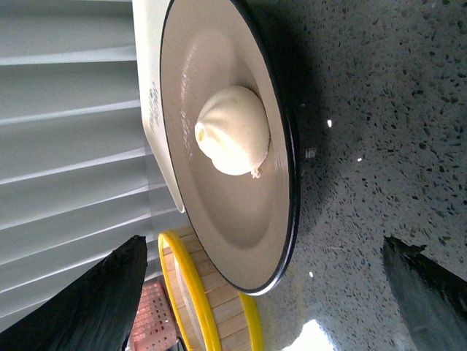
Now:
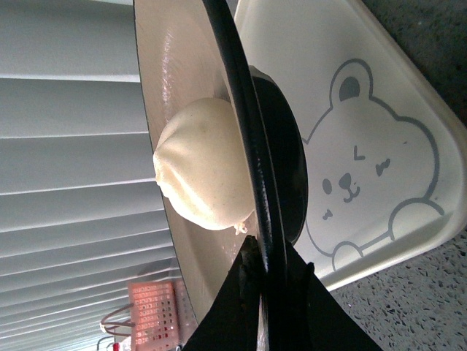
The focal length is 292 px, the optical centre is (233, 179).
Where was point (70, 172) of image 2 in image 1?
[42, 158]
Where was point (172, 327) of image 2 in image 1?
[167, 319]
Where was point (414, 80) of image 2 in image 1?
out of view
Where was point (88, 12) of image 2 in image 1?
[35, 10]
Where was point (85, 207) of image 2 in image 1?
[61, 197]
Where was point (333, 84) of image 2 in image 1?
out of view
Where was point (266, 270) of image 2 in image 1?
on the gripper
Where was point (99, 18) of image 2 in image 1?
[44, 13]
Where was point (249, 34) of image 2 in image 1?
out of view
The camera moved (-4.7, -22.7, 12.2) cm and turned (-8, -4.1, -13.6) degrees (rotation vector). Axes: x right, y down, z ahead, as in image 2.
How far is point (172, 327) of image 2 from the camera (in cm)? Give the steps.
Match in image 1: (167, 319)
Lens distortion: small
With the camera's turn undone = (167, 319) rotated by (8, 4.1, 13.6) degrees = (167, 255)
Shift in y = 255 - 327 = -72 px
Pixels from centre = 255 - 179 = 76 px
Depth = (focal length · move down - pixels from centre · move ahead) / shift = (292 · (-22.7) - 76 · 12.2) / (-72) = (-6628.4 - 927.2) / (-72) = -7555.6 / (-72) = 104.9 cm
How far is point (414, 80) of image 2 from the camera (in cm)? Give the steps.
Match in image 1: out of view, so can't triangulate
Depth by eye ≈ 11.7 cm
